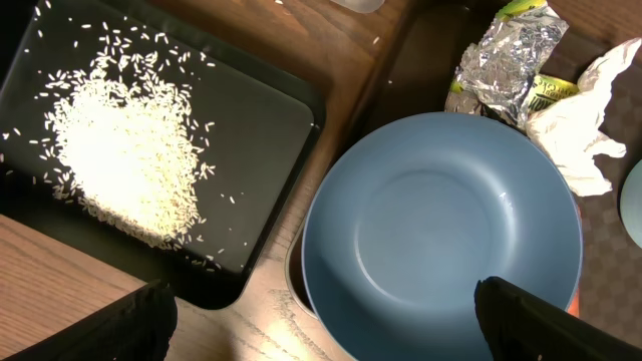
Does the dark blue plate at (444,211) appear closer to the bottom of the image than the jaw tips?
No.

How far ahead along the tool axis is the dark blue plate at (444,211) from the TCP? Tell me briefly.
The dark blue plate at (444,211) is 167 mm ahead.

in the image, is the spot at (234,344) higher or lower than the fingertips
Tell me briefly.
The spot at (234,344) is lower in the image.

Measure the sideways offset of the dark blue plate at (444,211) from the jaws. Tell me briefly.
Should be 103 mm to the right.

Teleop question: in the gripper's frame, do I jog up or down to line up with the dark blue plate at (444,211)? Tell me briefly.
It's down in the gripper's frame.

